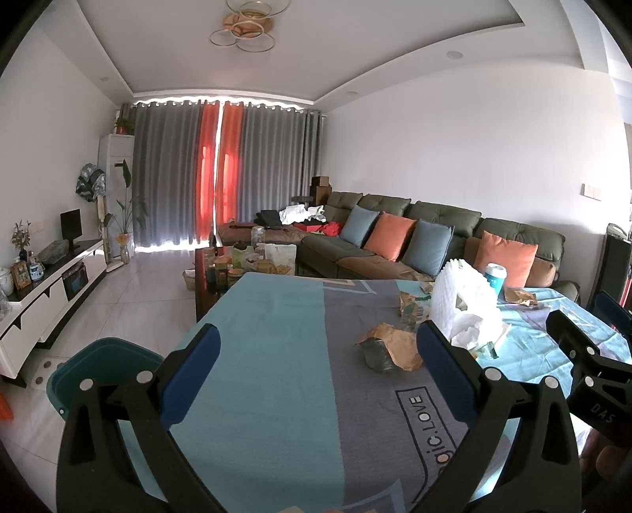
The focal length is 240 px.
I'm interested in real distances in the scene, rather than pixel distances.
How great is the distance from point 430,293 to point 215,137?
375.8 centimetres

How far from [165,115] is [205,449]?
161.64 inches

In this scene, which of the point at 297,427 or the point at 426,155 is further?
the point at 426,155

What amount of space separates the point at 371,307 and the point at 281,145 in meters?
3.827

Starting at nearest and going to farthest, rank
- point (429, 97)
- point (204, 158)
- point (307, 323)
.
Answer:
1. point (307, 323)
2. point (429, 97)
3. point (204, 158)

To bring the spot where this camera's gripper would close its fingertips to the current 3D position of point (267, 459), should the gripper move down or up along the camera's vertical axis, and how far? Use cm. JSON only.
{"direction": "down", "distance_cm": 11.7}

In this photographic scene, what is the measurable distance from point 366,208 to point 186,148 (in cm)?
278.1

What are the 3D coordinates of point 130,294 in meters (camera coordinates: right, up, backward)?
(-1.754, -0.348, -1.752)

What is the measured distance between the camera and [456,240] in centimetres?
156.7

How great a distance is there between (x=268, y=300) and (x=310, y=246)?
1982mm

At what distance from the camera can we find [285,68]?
2282mm

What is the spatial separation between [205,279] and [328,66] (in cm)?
268.9

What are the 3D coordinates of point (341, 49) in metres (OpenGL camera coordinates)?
(0.242, 2.140, -1.813)

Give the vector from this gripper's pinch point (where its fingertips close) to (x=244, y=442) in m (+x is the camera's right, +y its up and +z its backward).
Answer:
(-0.058, -0.112, -0.013)

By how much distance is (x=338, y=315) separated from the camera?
0.360 metres

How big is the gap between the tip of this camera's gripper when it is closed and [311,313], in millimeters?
232

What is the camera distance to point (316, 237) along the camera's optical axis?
250.5 cm

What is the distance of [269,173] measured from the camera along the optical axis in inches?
144.80

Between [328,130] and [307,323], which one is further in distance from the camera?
[328,130]

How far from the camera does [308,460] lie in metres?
0.135

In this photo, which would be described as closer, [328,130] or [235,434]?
[235,434]

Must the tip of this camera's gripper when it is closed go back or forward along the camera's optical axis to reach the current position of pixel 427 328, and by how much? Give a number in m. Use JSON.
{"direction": "back", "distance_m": 0.038}

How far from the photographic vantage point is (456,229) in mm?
1626

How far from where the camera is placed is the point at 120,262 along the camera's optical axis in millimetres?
2345

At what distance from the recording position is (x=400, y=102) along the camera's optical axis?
7.806 ft

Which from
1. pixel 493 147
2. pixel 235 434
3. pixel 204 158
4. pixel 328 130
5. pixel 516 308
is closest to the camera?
pixel 235 434

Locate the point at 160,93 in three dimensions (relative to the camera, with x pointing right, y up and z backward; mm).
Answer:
(-2300, 2388, -2365)
